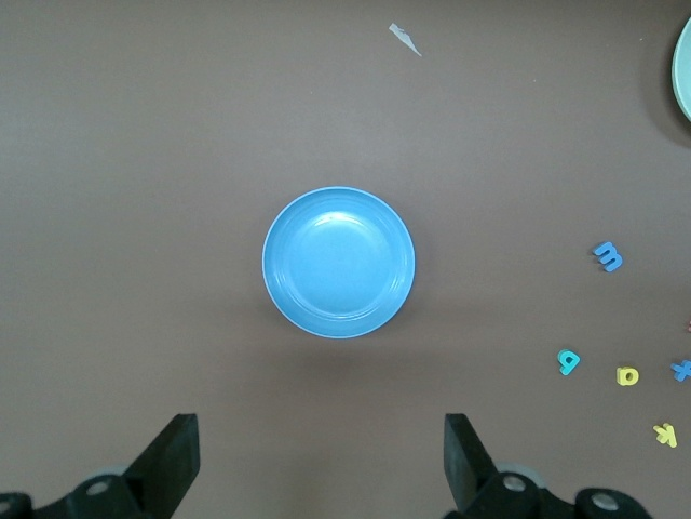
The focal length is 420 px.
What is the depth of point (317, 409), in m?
0.59
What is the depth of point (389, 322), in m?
0.57
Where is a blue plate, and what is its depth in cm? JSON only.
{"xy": [338, 263], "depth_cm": 56.2}
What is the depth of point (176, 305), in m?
0.58
